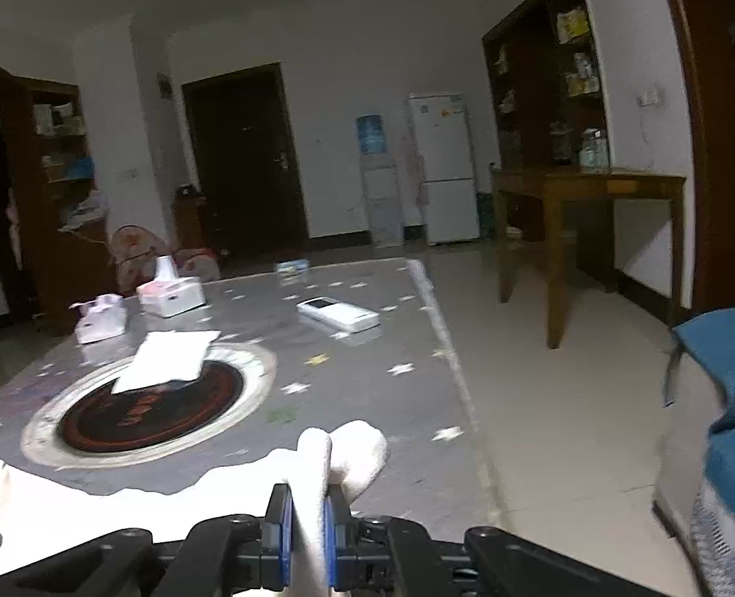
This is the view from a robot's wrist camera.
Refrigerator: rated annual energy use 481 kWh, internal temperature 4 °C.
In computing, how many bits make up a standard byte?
Eight bits
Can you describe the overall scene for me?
This is an indoor living space with pale walls and a shiny tiled floor, seen from behind a gripper holding some white cloth. A grey table with a star pattern fills much of the foreground, with a few small items on it. Along the far side are a dark door, a water dispenser and a white fridge.
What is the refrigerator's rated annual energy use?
481 kWh
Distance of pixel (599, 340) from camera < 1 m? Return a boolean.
False
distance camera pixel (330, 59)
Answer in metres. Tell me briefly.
Close to 4.51 m.
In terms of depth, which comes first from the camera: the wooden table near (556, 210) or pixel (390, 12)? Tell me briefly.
Going with the wooden table near (556, 210).
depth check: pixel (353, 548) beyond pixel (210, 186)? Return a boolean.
False
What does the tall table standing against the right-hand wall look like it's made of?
It looks like it's made of brown wood.
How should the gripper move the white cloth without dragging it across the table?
Grip it firmly and lift it straight up.
